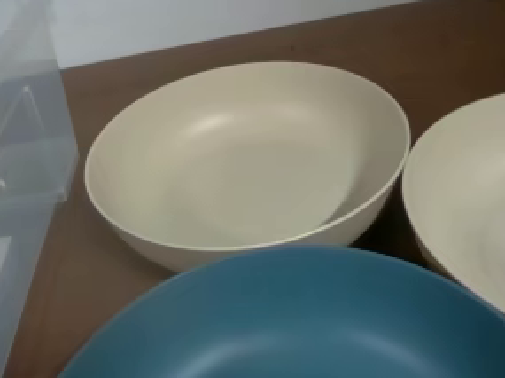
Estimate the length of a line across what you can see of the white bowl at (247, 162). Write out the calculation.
Physical size ≈ 19.8 cm
Edge pixels: (88, 185), (410, 137)
Size in the image = √((410 − 88)² + (185 − 137)²) = 326 px
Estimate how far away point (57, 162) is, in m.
0.40
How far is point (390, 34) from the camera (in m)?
0.57
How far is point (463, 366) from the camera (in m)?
0.24
